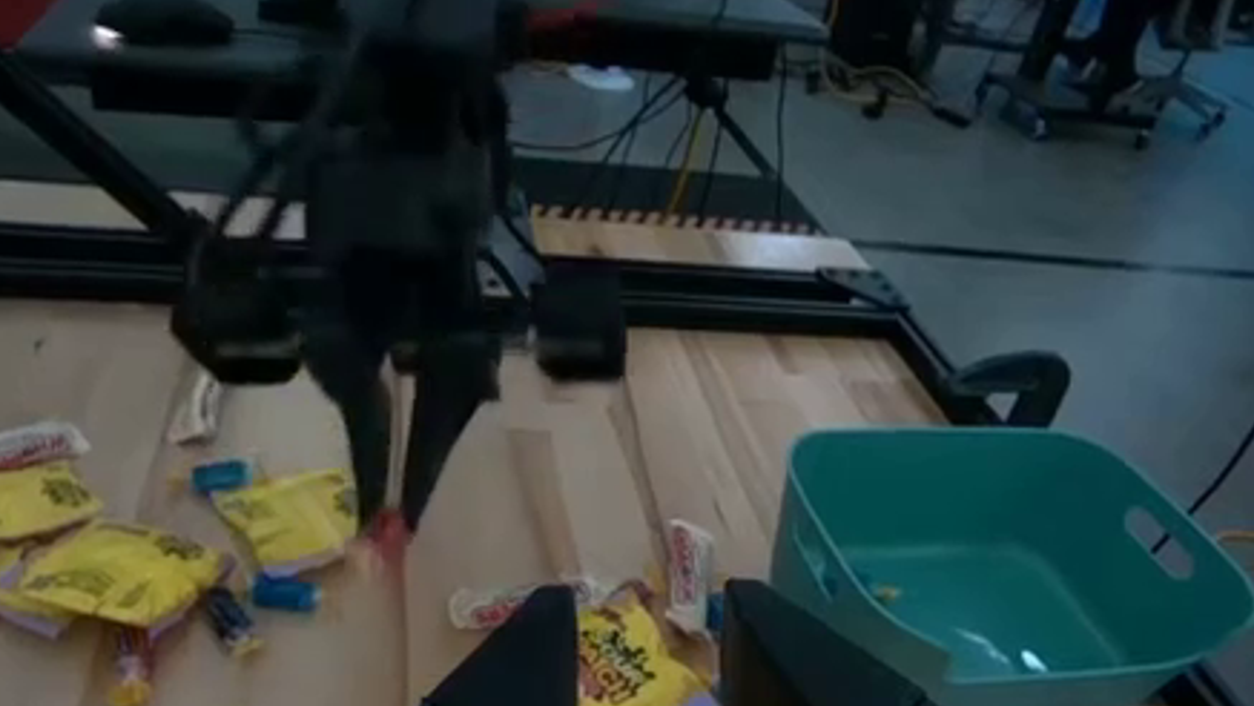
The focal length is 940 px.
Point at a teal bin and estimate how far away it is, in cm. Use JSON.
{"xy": [965, 532], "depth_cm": 54.3}
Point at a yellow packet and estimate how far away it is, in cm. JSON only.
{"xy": [7, 503], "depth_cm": 45.1}
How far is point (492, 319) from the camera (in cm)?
39.3
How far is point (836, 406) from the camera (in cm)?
65.5
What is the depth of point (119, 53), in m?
0.836
